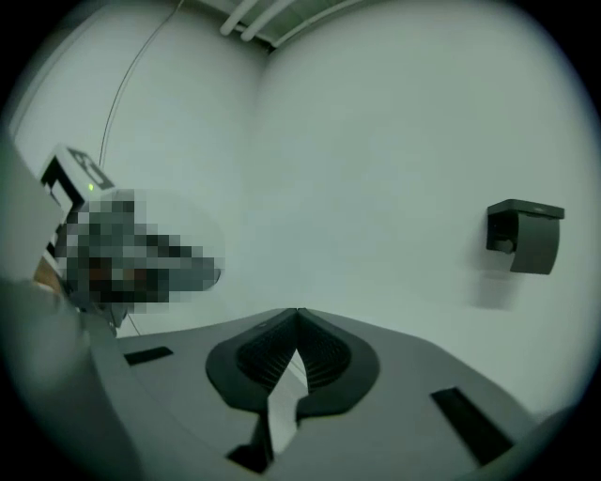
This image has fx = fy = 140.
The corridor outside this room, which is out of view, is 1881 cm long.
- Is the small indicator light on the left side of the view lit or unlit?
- The small indicator light is lit.
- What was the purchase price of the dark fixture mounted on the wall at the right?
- The price of the fixture cannot be determined from the photo.
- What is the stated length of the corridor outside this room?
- 1881 cm
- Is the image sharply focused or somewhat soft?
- Somewhat soft
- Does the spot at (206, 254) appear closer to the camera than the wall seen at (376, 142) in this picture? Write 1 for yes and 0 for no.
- 0
